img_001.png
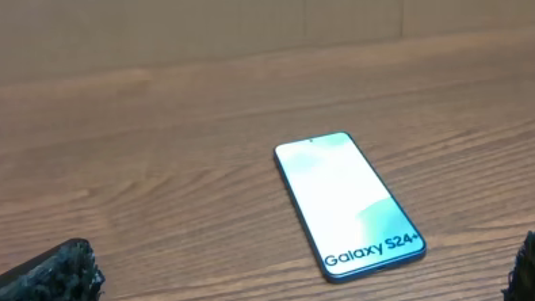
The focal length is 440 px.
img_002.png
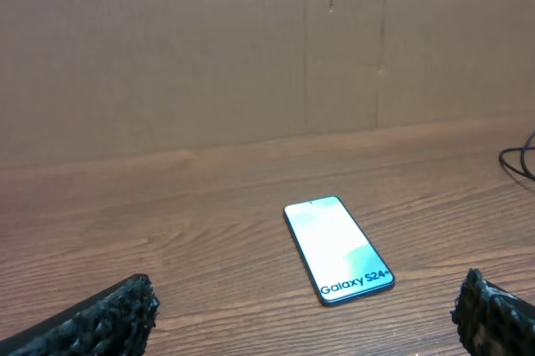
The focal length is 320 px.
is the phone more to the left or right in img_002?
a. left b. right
b. right
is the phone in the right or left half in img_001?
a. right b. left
a. right
